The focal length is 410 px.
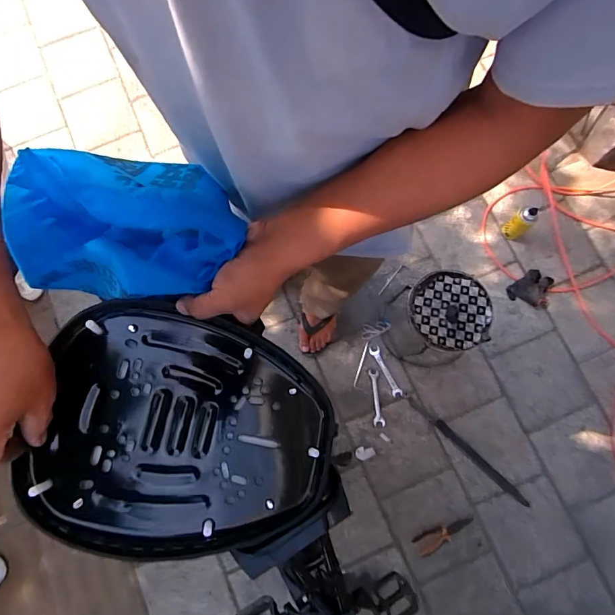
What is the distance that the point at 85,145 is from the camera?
4.930 feet

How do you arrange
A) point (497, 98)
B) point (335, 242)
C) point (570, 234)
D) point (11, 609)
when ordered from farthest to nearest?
point (570, 234), point (11, 609), point (335, 242), point (497, 98)

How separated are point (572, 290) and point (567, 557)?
2.560 ft

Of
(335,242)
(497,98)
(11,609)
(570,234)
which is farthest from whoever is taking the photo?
(570,234)

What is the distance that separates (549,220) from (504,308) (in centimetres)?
31.5

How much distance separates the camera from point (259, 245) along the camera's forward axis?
1.295ft

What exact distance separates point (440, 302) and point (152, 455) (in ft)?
2.774

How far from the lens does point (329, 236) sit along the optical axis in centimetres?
38.0

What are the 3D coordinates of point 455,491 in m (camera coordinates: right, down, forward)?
(0.443, 0.552, 1.238)

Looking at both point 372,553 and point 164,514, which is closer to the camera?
point 164,514

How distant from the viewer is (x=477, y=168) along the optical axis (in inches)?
12.94

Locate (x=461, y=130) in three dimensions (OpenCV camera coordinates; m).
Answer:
(0.119, -0.137, 0.321)

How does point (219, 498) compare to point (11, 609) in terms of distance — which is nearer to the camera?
point (219, 498)

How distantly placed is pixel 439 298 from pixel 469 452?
0.520 metres

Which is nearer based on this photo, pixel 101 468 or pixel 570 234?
pixel 101 468

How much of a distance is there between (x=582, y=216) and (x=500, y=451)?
0.815 metres

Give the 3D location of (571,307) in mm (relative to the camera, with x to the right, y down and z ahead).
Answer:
(837, 0, 1329)

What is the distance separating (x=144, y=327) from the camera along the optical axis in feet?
1.453

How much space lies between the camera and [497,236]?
4.480ft

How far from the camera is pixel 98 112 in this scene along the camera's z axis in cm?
151.4

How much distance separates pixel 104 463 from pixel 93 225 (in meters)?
0.284

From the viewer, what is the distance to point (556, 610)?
1.173 m

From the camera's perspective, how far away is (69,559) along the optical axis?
3.903 ft
